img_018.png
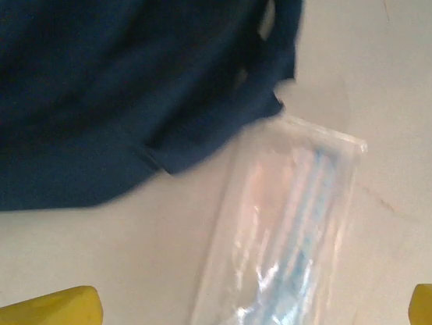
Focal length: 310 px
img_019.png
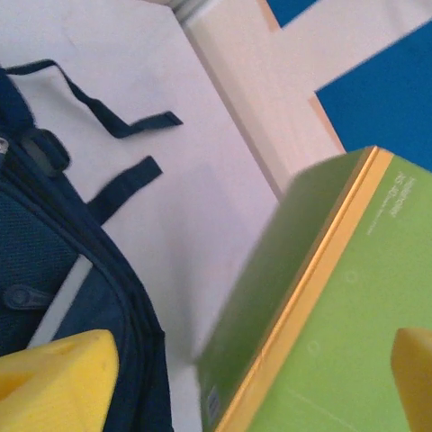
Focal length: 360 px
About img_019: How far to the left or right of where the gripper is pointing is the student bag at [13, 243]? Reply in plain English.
It comes to 0.132 meters to the left.
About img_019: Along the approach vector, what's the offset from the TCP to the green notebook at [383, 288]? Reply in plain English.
Around 0.100 meters to go.
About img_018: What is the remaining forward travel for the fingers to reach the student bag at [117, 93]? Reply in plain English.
0.069 meters more.
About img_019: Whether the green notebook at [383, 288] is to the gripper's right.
Yes
